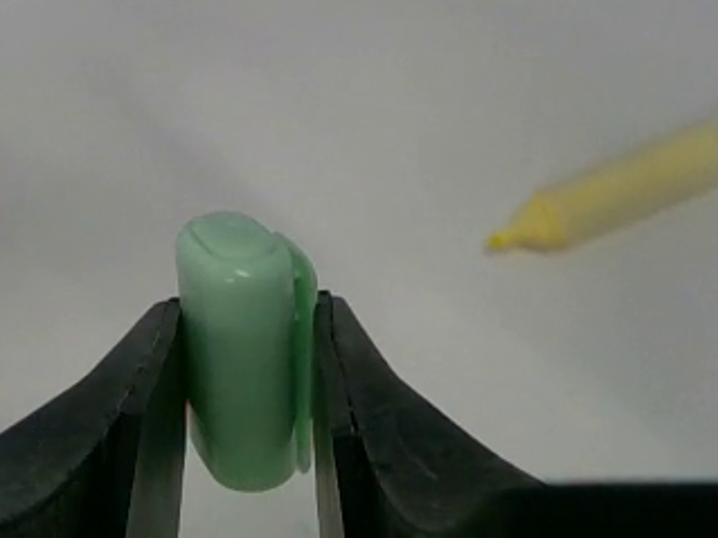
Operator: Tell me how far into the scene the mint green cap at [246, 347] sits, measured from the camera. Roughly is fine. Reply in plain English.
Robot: The camera is separated from the mint green cap at [246, 347] by 13 centimetres.
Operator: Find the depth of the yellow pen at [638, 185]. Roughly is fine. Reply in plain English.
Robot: The yellow pen at [638, 185] lies at roughly 32 centimetres from the camera.
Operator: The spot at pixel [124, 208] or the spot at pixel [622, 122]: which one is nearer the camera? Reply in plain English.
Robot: Between the spot at pixel [124, 208] and the spot at pixel [622, 122], the one closer to the camera is the spot at pixel [622, 122].
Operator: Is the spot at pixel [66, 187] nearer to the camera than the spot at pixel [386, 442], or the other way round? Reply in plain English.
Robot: Between the spot at pixel [386, 442] and the spot at pixel [66, 187], the lens is nearest to the spot at pixel [386, 442].
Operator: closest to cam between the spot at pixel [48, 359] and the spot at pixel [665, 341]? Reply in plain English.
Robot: Looking at the spot at pixel [48, 359] and the spot at pixel [665, 341], what sits nearer the lens is the spot at pixel [665, 341].
